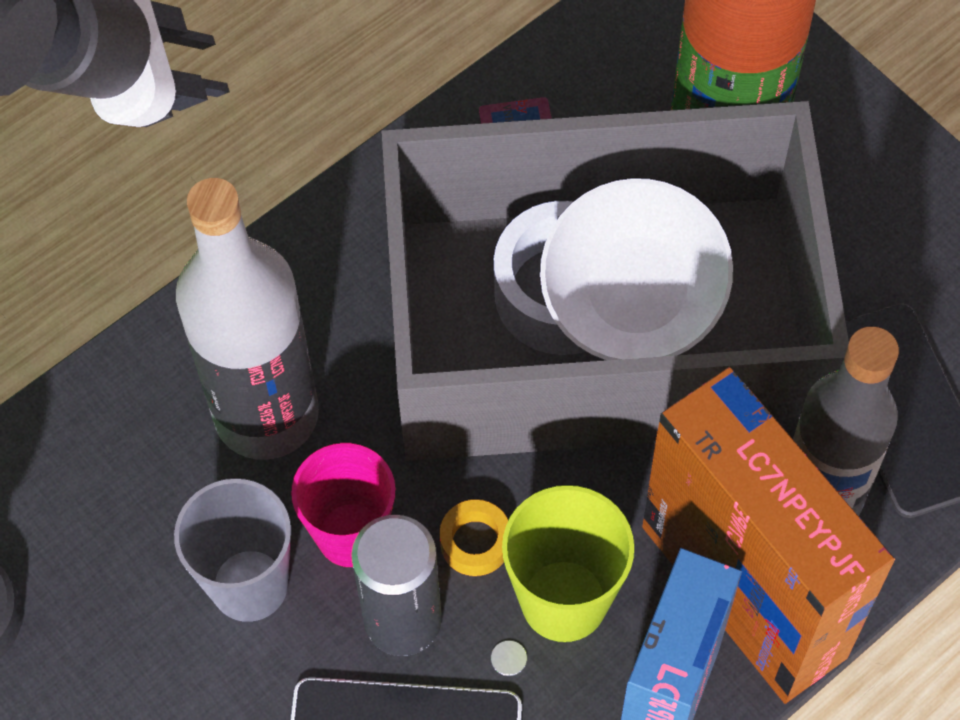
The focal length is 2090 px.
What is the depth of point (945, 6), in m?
2.376
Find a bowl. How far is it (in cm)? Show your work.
Pixel: (636, 270)
Opposite edges: (541, 275), (731, 261)
Span in pixels = √((731 - 541)² + (275 - 261)²) = 191 px
True span ≈ 13.1 cm
Distance from the camera = focal length · true span / span in pixels = 2090 · 13.1 / 191 = 143.3 cm
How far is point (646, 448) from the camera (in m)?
1.481
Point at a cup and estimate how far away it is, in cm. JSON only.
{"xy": [341, 496], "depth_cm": 145.0}
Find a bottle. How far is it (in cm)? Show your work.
Pixel: (245, 331)
Opposite edges: (185, 332), (298, 304)
Span in pixels = √((298 - 185)² + (332 - 304)²) = 116 px
True span ≈ 7.4 cm
Distance from the camera = focal length · true span / span in pixels = 2090 · 7.4 / 116 = 133.3 cm
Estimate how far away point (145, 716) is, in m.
1.401
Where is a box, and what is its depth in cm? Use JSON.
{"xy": [764, 532], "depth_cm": 124.4}
